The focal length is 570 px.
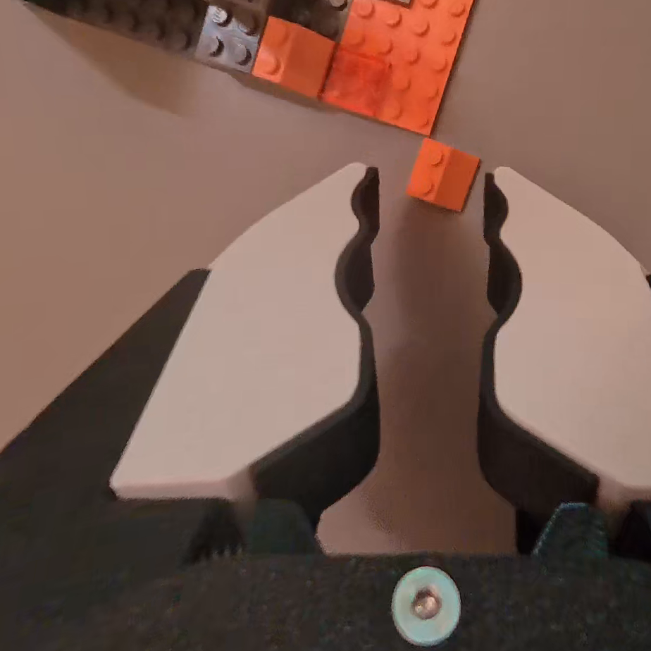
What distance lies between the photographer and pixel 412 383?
0.171 metres

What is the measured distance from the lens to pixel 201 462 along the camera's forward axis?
0.237ft

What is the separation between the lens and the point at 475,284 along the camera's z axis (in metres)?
0.160

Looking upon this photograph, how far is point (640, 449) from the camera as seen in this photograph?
0.212 feet

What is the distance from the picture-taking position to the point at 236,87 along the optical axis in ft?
0.538

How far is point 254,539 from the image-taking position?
2.53 inches

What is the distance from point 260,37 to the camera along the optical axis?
0.472 ft

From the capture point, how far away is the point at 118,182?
180 millimetres
